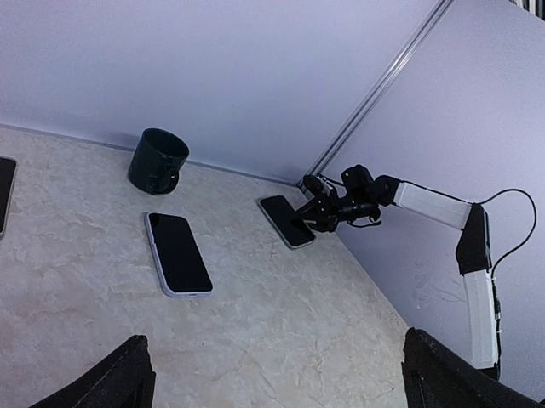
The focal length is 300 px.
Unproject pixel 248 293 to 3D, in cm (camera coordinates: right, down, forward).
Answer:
(-3.9, 13.8, 45.0)

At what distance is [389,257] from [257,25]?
0.68 metres

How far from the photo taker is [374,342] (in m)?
0.54

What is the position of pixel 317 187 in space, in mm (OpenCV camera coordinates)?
(105, -41, 722)

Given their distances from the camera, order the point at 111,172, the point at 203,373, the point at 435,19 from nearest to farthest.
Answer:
the point at 203,373
the point at 111,172
the point at 435,19

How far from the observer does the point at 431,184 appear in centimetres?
74.6

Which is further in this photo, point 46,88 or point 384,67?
point 384,67

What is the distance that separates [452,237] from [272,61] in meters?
0.63

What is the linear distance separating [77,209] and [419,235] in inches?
30.82

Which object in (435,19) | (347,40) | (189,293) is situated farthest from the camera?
(435,19)

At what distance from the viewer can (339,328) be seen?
20.10 inches

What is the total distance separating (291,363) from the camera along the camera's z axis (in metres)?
0.38

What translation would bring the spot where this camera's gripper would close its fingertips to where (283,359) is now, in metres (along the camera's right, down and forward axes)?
(0.013, 0.167, 0.288)

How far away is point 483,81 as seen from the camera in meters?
0.65

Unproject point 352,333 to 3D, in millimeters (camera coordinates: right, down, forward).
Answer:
(150, 244, 519)

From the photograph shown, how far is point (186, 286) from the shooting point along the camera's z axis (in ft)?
1.23

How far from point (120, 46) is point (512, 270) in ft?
3.19

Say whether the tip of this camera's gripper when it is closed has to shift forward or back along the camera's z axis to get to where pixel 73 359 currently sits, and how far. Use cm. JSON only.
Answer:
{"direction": "forward", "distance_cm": 12.5}

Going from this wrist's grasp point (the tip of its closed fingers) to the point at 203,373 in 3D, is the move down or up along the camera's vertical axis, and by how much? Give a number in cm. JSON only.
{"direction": "down", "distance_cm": 14.2}

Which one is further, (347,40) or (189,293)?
(347,40)

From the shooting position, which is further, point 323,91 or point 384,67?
point 384,67

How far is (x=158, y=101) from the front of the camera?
549 mm

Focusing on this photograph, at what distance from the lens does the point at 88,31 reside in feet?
1.23

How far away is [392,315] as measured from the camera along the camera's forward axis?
0.66 m

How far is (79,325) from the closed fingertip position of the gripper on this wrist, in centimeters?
26.7

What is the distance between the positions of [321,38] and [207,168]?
0.42 metres

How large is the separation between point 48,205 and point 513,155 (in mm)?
963
